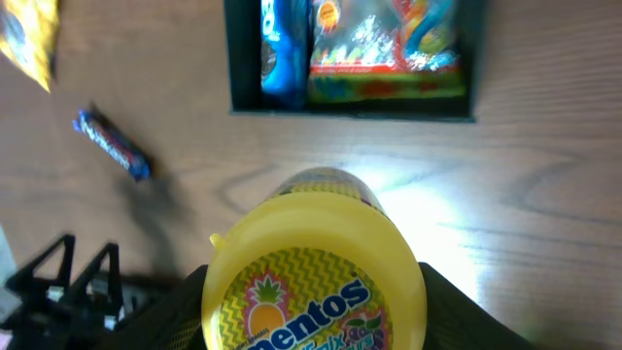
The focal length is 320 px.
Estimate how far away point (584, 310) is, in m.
0.274
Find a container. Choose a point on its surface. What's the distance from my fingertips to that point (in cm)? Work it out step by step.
Where the fingertips would meet: at (307, 289), depth: about 9.5 cm
Container: at (314, 287), depth: about 6.6 cm
Forward = object depth - fingertip depth = 6.6 - 9.5 = -2.9 cm
Right of the fingertips: about 0.2 cm
Down from the fingertips: about -1.1 cm
Distance = sqrt(forward^2 + right^2 + down^2) = sqrt((-2.9)^2 + 0.2^2 + (-1.1)^2) = 3.1 cm
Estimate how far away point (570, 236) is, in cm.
26.4
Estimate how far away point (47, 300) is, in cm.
35.9
